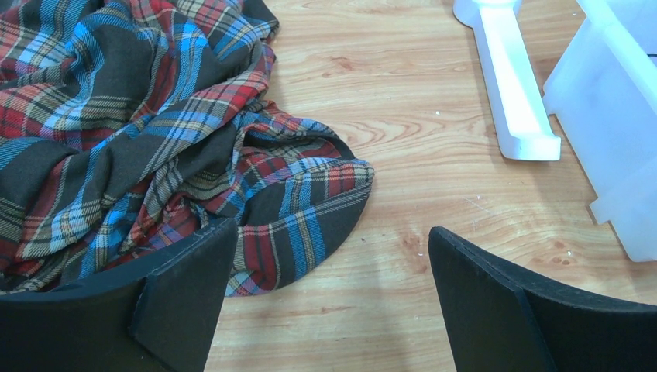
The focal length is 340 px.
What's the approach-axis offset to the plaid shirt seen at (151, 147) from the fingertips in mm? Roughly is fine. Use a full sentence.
The gripper's remaining advance to be level with the plaid shirt is 49 mm.
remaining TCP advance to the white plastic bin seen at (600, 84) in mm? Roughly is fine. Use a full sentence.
Looking down the gripper's axis, the fingertips are behind the white plastic bin by 102 mm.
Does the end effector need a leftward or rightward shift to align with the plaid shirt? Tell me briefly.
The plaid shirt lies to the gripper's left.
